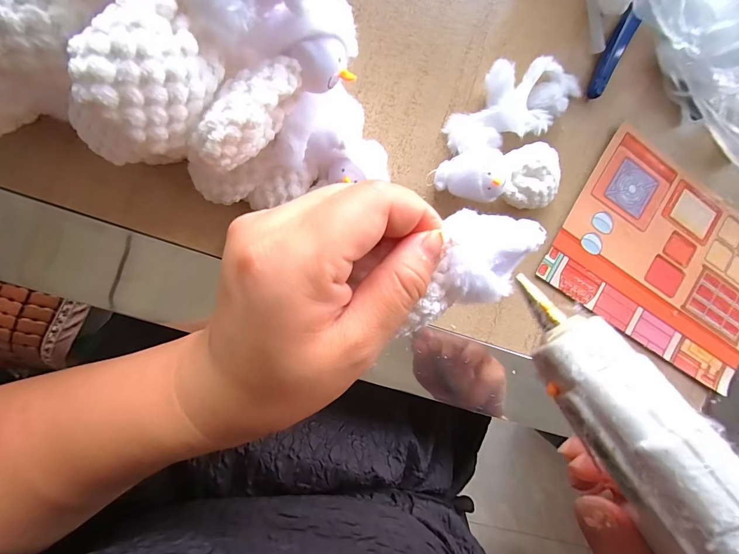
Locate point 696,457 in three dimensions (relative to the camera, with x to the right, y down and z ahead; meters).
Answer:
(0.083, 0.046, 0.087)

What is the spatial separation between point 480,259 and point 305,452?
167 mm

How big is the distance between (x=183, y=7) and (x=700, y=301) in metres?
0.38

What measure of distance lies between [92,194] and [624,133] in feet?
1.16

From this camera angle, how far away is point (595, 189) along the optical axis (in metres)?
0.25

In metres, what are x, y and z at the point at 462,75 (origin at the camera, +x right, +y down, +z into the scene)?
(0.063, -0.136, 0.230)

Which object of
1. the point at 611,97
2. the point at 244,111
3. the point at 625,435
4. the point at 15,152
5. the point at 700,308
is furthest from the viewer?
the point at 700,308

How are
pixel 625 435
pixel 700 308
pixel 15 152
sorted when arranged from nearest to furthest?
pixel 625 435
pixel 15 152
pixel 700 308

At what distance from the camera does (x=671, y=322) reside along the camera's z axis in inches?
10.58

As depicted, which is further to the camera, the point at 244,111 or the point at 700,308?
the point at 700,308

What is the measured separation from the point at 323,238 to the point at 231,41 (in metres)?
0.08

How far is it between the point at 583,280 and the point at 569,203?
0.189 feet

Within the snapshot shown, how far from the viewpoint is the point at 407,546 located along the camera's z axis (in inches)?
8.11

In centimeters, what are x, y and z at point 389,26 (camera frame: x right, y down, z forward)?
(1.3, -16.1, 22.0)

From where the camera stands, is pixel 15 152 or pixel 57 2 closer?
pixel 57 2

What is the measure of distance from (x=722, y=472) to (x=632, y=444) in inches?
0.72

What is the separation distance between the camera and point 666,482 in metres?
0.09

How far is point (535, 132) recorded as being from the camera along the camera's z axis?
225 mm

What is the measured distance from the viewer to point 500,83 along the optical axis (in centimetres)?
21.4

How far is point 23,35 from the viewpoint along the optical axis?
0.348ft

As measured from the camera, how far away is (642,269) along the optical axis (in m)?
0.26

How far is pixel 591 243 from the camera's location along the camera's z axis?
0.826ft

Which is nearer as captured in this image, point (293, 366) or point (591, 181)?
point (293, 366)
